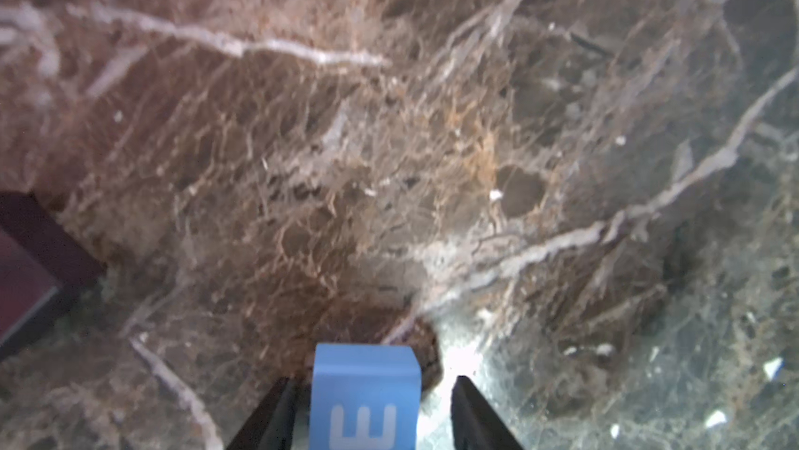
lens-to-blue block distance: 86 mm
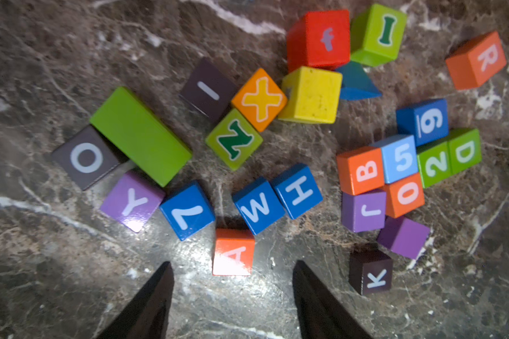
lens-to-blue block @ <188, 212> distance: 135 mm
